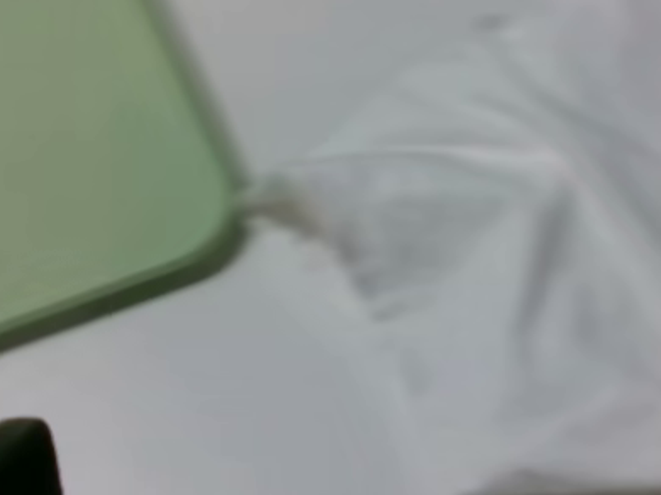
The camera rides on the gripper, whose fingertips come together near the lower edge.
From the wrist camera view, is the shirt at (658, 205) on the gripper's left side? Reply YES or NO.
NO
How much more must the gripper move forward for its fingers to be level with the shirt at (658, 205)?
Roughly 28.3 centimetres.
